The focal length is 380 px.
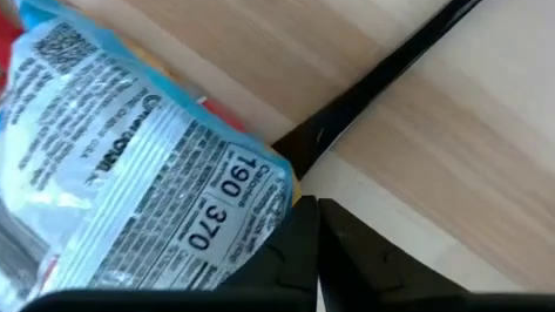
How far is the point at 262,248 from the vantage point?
0.239 ft

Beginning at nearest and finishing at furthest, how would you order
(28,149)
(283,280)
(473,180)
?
1. (283,280)
2. (28,149)
3. (473,180)

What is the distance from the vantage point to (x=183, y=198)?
0.332ft

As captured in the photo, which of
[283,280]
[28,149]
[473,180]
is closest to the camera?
[283,280]

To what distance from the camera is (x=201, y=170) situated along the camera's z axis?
102 millimetres

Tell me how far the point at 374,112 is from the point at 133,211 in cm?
7.4

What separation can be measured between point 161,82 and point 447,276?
11.7 centimetres

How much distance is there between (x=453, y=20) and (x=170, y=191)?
87 mm

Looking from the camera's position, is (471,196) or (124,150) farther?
(471,196)

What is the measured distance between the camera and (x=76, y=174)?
97mm

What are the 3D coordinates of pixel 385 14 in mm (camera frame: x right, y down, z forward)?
(30, -39, 103)

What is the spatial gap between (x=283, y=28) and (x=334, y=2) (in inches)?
0.64

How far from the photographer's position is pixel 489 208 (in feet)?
0.397

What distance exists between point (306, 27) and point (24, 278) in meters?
0.107

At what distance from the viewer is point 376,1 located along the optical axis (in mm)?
102

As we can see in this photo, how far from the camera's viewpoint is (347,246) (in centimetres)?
7.3

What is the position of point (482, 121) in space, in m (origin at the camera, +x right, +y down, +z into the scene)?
(0.060, -0.010, 0.110)

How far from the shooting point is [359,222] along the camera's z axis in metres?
0.086

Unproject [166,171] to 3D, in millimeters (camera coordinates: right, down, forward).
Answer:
(-29, 4, 100)

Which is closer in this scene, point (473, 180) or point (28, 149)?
point (28, 149)

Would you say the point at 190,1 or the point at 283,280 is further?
the point at 190,1

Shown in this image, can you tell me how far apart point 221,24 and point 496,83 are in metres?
0.081

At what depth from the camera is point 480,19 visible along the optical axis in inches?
3.87
